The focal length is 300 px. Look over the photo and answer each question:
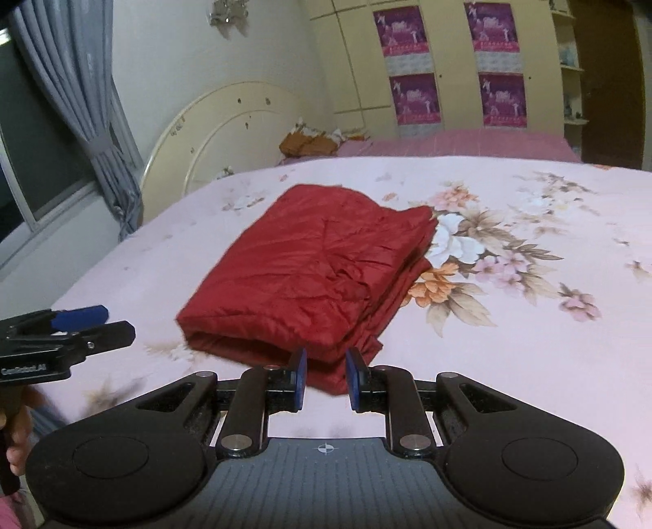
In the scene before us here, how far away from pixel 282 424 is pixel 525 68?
2673mm

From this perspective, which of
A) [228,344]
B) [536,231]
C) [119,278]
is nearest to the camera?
[228,344]

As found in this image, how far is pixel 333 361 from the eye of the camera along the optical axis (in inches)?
9.33

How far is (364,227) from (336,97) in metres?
2.476

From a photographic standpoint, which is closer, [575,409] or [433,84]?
[575,409]

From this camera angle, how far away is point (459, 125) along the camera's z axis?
2.075 meters

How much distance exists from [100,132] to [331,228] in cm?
123.8

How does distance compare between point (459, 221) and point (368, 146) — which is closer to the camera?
point (459, 221)

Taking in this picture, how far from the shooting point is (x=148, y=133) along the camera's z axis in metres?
1.071

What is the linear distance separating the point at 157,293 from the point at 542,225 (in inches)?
25.12

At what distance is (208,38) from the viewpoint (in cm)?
118.5

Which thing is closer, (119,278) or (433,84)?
(119,278)

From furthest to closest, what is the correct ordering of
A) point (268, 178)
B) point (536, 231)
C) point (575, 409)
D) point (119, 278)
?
point (268, 178)
point (119, 278)
point (536, 231)
point (575, 409)

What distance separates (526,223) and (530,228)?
1.4 cm

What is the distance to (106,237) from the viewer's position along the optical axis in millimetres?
1086

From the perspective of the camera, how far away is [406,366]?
263mm

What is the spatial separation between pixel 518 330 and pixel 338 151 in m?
1.912

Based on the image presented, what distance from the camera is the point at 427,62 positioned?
5.990 ft

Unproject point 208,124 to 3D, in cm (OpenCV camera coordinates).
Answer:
(-61.0, -81.4, 132.0)

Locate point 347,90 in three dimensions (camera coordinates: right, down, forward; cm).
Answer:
(16.5, -164.7, 221.2)

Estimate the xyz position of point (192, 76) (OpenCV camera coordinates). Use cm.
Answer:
(-69.6, -106.4, 118.4)

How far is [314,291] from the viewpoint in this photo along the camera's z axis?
26.8cm

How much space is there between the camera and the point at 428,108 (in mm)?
2085
